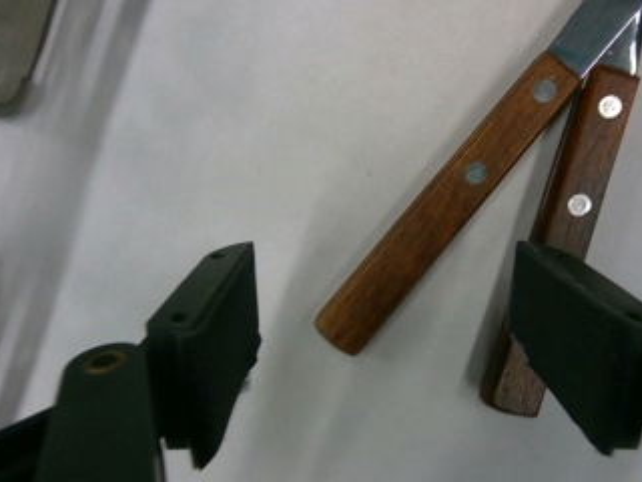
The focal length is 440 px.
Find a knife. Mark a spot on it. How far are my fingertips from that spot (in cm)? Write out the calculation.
Where the fingertips would meet: pixel (385, 270), depth ≈ 11.4 cm
Knife: pixel (356, 312), depth ≈ 12.2 cm
Ahead = object depth - fingertip depth = 12.2 - 11.4 = 0.8 cm
Right of the fingertips ≈ -0.8 cm
Down from the fingertips ≈ 1.2 cm
Straight-line distance = sqrt(ahead^2 + right^2 + down^2) = sqrt(0.8^2 + (-0.8)^2 + 1.2^2) = 1.6 cm
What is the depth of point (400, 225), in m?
0.12
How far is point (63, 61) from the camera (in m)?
0.13
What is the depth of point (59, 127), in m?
0.13
